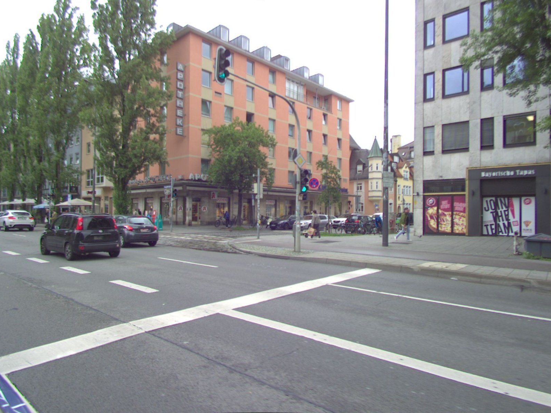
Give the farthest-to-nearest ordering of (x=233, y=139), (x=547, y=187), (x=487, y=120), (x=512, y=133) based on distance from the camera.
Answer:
(x=233, y=139) > (x=512, y=133) > (x=487, y=120) > (x=547, y=187)

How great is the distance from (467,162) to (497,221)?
3.61 meters

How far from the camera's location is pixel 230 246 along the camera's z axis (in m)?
15.7

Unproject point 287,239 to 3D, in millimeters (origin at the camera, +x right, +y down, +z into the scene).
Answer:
(684, 1882, 20104)

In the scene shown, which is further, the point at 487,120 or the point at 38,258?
the point at 487,120

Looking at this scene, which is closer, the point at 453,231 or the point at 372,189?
the point at 453,231

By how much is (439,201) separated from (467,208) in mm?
1558

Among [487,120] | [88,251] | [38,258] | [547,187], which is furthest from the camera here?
[487,120]

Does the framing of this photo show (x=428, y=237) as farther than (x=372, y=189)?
No

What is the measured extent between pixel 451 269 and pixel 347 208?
147ft

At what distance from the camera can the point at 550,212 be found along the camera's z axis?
1799 centimetres

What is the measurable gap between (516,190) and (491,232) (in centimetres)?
259

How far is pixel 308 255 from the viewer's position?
12235 mm

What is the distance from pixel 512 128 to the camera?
71.7ft

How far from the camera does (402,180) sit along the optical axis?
67287 mm

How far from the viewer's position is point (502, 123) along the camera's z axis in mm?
19525

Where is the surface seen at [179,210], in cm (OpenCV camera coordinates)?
(-963, 34, 3418)

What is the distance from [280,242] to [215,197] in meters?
17.8

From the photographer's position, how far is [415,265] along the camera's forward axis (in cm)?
956

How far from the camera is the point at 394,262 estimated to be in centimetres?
1030

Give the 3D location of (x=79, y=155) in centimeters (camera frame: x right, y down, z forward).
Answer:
(-2968, -753, 5075)

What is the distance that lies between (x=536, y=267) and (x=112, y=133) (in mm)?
29223

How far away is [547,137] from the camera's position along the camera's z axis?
1827 cm
